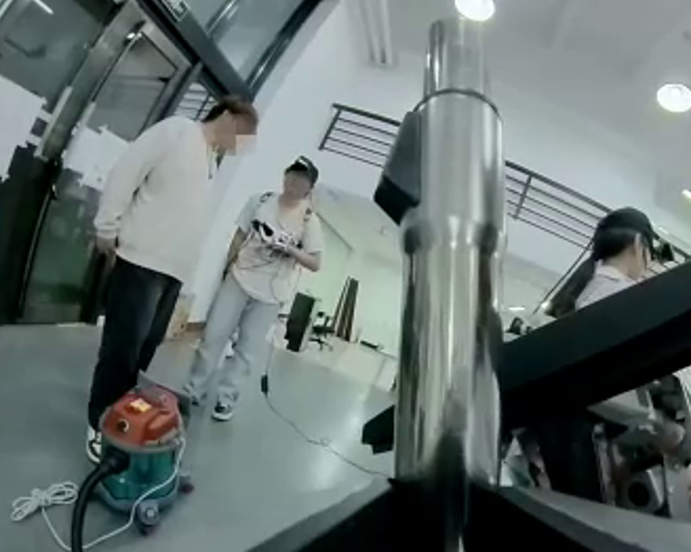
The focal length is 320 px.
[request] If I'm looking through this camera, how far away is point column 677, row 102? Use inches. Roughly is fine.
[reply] Roughly 98 in
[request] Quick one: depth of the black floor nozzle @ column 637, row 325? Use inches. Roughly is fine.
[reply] Roughly 3 in
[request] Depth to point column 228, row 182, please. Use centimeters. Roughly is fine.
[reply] Roughly 359 cm
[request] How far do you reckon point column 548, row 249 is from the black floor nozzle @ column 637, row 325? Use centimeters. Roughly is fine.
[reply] Roughly 460 cm
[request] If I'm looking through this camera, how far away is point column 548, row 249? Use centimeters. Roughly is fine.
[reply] Roughly 381 cm
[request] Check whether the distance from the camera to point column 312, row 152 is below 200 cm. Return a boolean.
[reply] False
